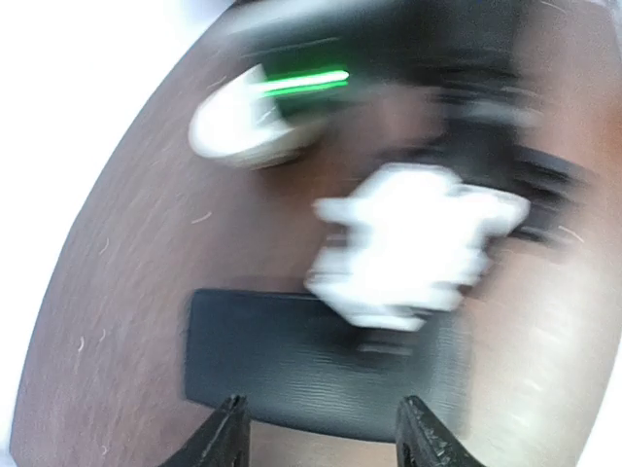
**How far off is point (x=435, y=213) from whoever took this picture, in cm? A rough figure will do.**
Around 12 cm

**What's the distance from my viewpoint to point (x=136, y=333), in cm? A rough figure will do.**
Around 32 cm

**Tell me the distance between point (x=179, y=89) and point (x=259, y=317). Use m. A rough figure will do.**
Around 0.41 m

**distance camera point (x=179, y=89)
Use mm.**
Around 458 mm

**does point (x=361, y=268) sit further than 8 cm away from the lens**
Yes

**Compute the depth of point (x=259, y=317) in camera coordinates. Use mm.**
Around 269 mm

